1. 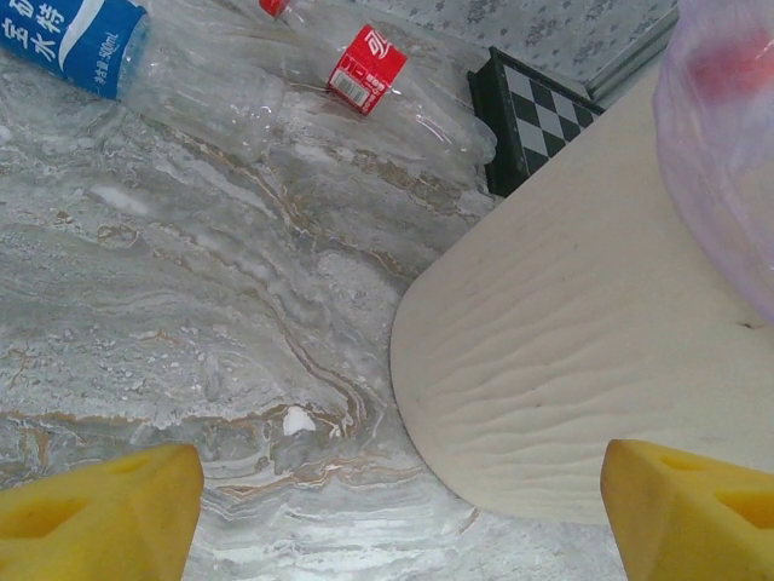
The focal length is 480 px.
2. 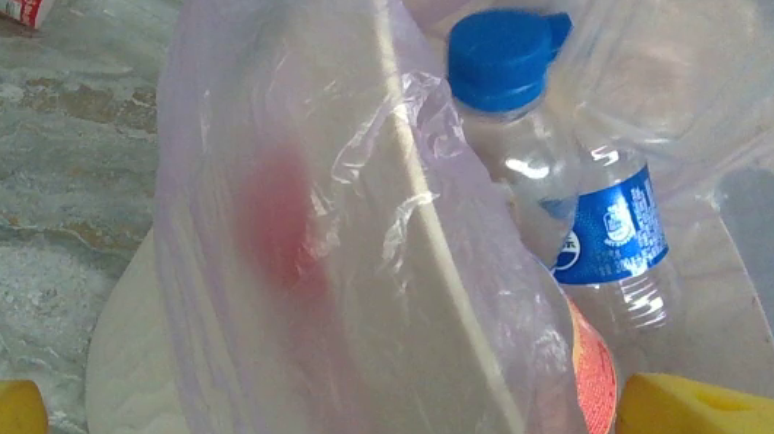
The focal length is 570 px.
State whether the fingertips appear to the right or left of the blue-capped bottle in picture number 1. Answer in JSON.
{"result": "right"}
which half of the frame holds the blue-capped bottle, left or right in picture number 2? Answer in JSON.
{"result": "right"}
